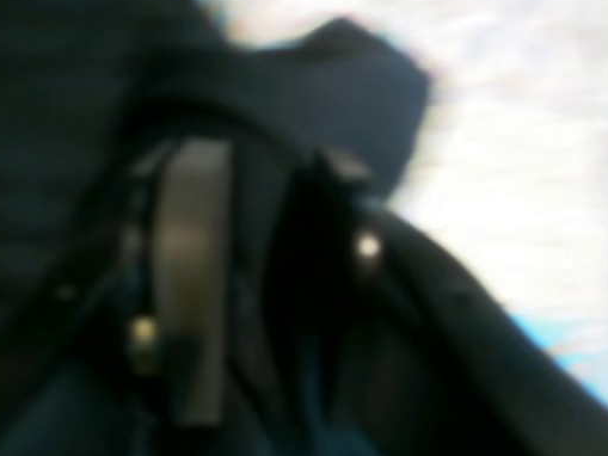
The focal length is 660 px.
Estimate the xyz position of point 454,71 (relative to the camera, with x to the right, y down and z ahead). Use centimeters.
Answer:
(6.3, -6.6, 28.2)

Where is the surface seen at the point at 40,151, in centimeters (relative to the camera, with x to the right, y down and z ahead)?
(-7.5, -2.2, 18.1)

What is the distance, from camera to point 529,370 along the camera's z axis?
70 mm

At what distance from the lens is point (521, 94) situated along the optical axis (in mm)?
293

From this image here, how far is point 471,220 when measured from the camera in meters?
0.272

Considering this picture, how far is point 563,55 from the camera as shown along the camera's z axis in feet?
1.005

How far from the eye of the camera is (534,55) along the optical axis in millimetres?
300

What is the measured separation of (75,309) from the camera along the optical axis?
0.255 feet

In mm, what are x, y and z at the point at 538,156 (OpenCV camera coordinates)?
(100, -31, 290)

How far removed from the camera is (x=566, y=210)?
0.951ft

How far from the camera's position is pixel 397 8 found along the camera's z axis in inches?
10.94

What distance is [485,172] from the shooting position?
0.914 feet
